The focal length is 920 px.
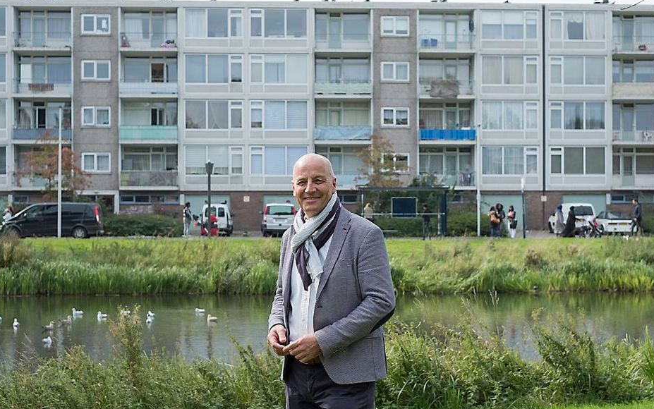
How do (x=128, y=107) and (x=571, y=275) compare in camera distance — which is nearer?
(x=571, y=275)

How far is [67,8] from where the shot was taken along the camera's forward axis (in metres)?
54.9

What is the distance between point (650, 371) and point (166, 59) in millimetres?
48789

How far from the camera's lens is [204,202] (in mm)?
55119

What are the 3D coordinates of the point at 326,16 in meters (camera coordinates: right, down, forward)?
(-0.04, -11.33, 55.74)

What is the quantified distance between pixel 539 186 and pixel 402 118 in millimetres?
9166

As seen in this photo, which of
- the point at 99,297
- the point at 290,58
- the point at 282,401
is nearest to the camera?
the point at 282,401

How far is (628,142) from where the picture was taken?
55.5 metres

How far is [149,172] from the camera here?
5418 cm

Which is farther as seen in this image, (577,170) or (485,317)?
(577,170)

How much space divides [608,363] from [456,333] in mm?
1556

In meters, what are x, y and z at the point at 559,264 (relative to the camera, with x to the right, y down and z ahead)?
(5.95, 1.53, 23.62)

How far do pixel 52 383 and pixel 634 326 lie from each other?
441 inches

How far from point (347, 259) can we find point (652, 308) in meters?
15.8

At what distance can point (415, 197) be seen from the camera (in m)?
39.9

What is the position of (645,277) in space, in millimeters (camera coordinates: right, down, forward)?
(7824, 1795, 22651)

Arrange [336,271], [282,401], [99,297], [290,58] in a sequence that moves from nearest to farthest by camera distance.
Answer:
[336,271]
[282,401]
[99,297]
[290,58]

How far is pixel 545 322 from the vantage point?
14.6 m

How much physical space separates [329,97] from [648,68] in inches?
776

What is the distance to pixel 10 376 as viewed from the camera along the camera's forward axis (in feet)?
28.0

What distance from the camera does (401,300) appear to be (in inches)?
793

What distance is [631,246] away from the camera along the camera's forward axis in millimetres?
25464

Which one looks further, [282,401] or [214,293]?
[214,293]
